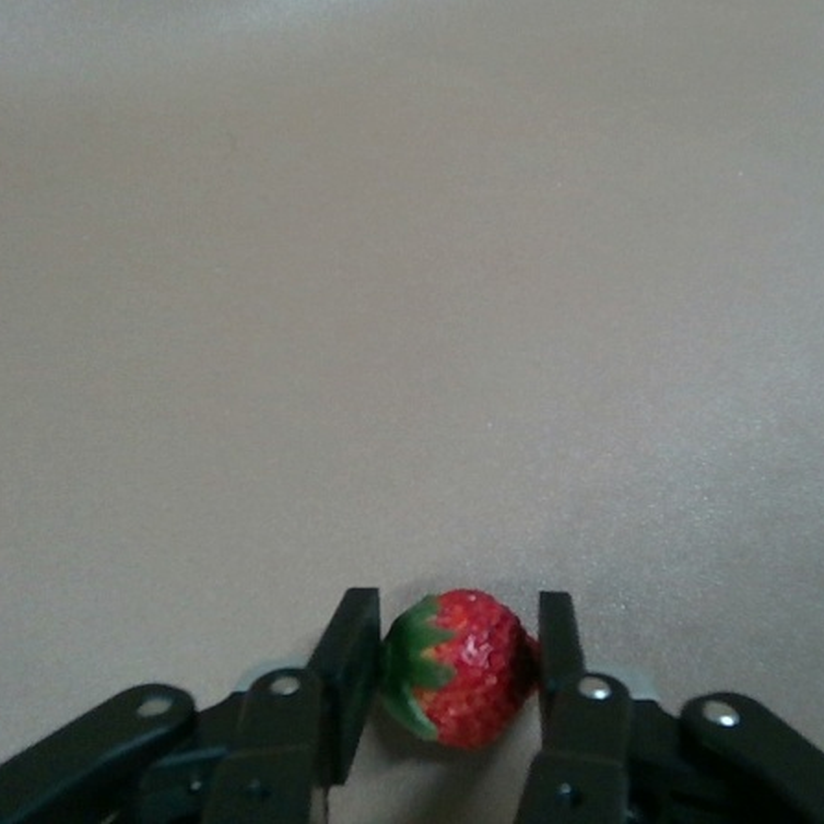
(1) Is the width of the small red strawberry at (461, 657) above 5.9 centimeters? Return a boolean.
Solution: false
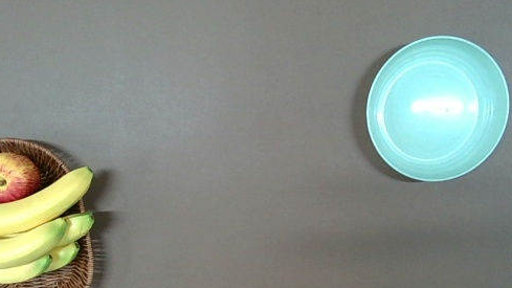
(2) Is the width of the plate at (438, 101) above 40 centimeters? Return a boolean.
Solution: false
